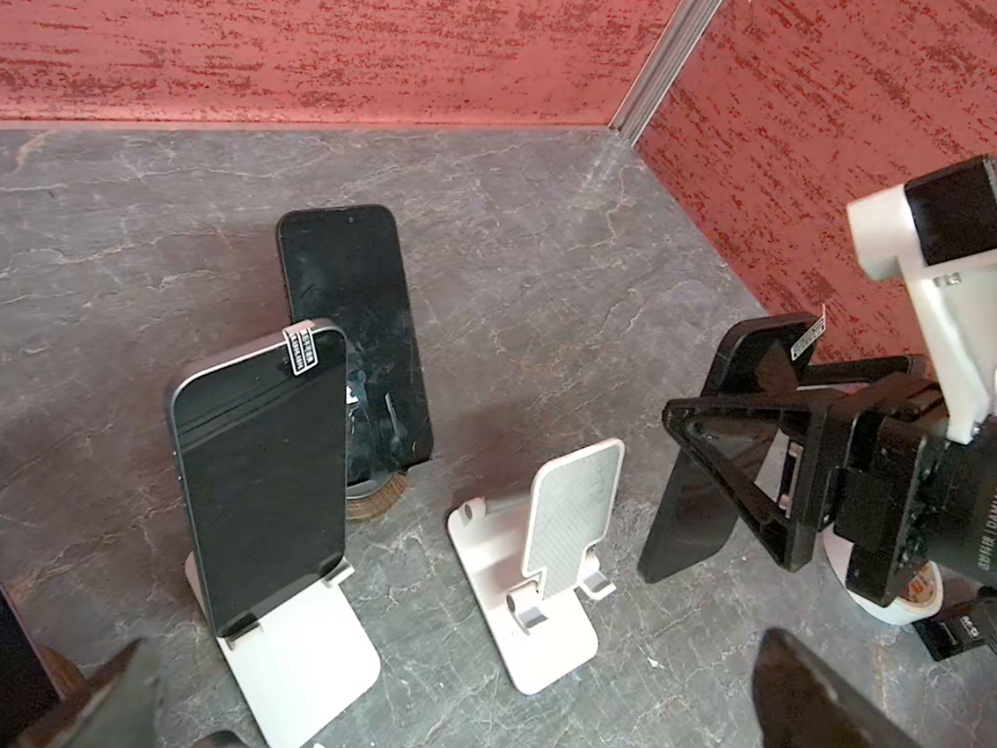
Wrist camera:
How far the fingers are from the white stand seen at x=304, y=663?
Answer: 10.4 inches
Is the phone seen at x=257, y=417 right of the gripper or left of it?
Answer: left
Estimate the distance from the camera to the phone seen at x=257, y=417.
Answer: 9.1 inches
